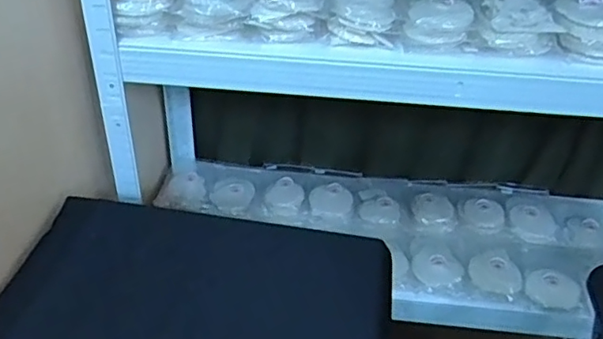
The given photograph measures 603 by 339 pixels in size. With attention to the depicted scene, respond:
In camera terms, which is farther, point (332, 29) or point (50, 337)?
point (332, 29)

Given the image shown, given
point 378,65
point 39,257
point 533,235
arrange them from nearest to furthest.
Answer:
point 39,257
point 378,65
point 533,235

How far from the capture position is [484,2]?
682mm

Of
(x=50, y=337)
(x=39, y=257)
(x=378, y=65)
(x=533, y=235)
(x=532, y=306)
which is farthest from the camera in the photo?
(x=533, y=235)

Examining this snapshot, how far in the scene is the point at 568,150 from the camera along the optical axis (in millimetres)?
1055

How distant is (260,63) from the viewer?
2.362 ft

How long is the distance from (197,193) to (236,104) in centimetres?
18.5

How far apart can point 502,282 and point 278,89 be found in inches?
19.08

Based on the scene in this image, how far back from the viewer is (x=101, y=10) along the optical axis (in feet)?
2.105

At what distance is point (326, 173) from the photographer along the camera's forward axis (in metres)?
1.125

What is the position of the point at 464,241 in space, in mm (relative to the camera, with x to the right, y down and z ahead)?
(283, 124, 999)

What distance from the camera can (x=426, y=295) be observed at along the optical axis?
0.930 m

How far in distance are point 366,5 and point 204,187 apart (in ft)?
1.772

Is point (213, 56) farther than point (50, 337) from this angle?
Yes

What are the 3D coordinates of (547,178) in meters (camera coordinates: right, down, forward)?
(0.484, 0.016, 1.130)

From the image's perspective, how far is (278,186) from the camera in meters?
1.078

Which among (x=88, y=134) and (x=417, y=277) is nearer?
(x=88, y=134)

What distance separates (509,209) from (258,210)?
0.463 meters

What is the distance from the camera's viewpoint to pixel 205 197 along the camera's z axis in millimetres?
1046

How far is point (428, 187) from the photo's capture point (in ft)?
3.635

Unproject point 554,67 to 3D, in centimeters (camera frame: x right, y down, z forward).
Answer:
(29.9, -12.1, 67.3)

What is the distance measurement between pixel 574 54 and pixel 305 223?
0.544 m

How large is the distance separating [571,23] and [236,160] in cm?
69.2
